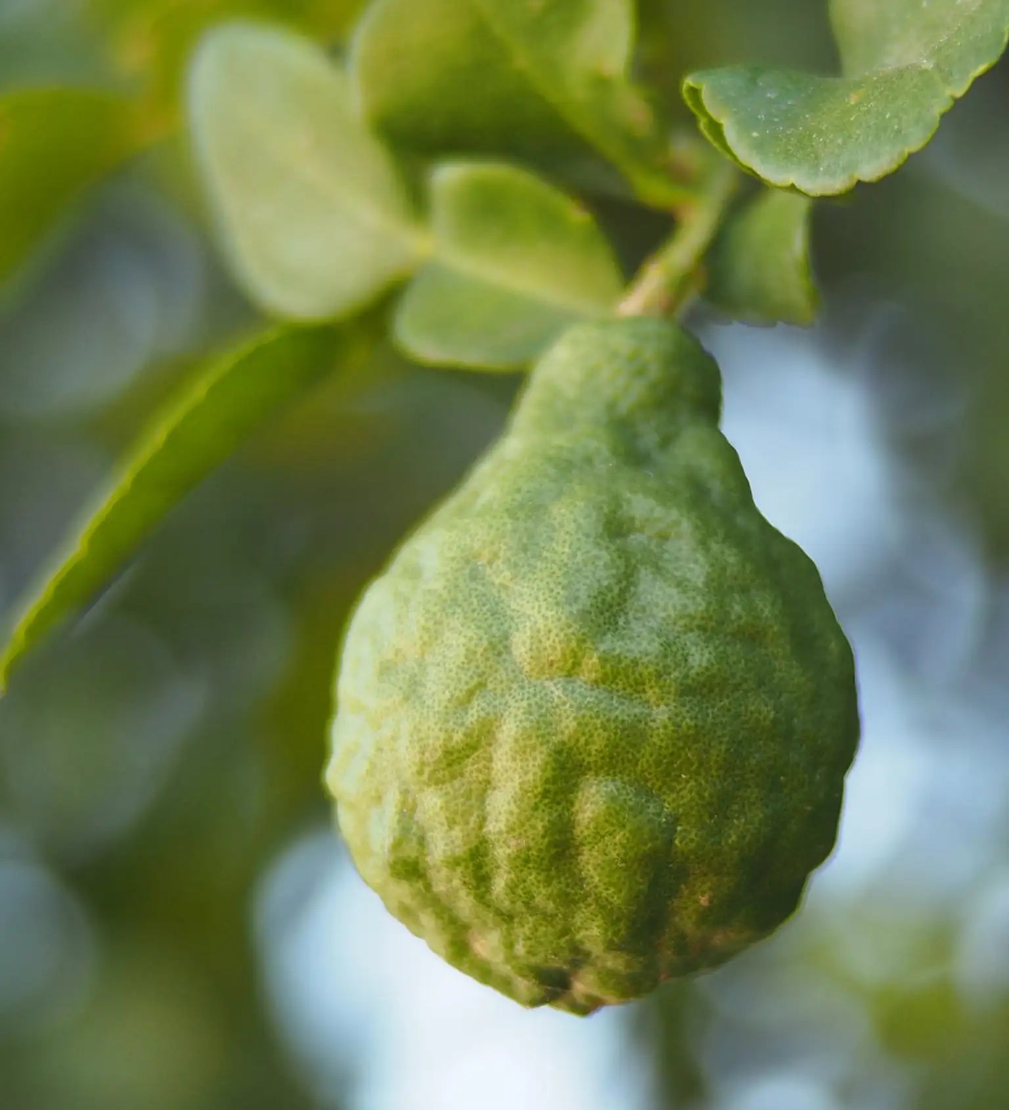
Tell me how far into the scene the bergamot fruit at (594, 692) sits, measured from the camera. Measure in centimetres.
The bergamot fruit at (594, 692) sits about 18.7 cm away.
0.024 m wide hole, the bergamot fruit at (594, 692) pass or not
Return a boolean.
False
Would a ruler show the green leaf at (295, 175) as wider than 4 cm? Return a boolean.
False
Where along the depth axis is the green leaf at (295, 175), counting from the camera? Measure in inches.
It's roughly 9.6 in from the lens.
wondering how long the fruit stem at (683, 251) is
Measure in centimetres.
Around 1.8 cm long.
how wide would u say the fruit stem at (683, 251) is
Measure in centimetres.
Around 0.4 cm across.
